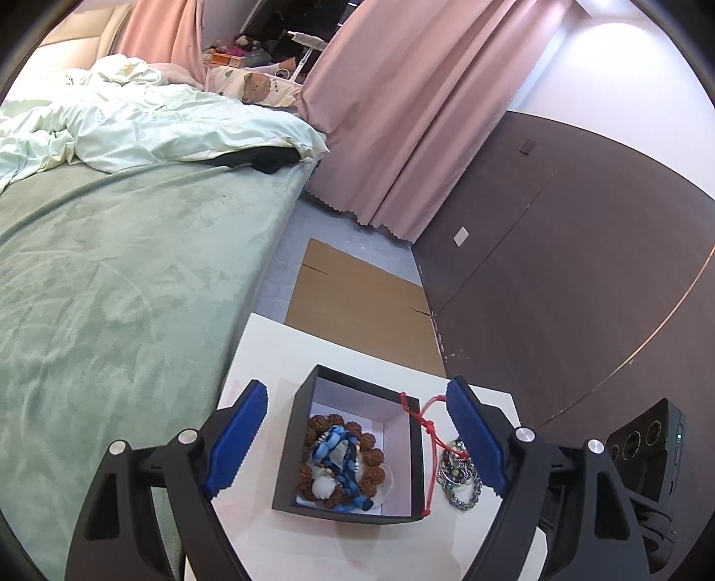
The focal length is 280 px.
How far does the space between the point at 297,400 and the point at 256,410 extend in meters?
0.138

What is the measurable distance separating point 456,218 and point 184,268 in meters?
1.464

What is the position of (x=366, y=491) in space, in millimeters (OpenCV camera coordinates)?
(8, 158, 197)

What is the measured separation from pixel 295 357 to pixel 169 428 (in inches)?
5.97

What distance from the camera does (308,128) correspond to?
2.155ft

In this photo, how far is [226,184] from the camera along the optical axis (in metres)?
0.469

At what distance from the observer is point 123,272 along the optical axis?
22.9 cm

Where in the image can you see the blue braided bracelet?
(342, 461)

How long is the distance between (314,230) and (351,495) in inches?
54.07

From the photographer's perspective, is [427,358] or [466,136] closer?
[427,358]

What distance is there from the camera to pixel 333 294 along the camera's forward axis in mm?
1127

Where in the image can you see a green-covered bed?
(112, 286)

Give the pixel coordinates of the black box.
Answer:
(286, 452)

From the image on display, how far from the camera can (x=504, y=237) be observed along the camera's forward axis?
104.3 cm

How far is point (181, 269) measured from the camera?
0.925ft

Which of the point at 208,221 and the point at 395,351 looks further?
the point at 395,351

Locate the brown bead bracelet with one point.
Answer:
(371, 452)

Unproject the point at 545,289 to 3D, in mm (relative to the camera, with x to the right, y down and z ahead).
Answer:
(639, -57, 774)

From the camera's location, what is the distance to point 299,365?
0.280 m

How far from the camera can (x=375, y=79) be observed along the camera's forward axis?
1.091 meters

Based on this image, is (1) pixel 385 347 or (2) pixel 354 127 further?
(2) pixel 354 127
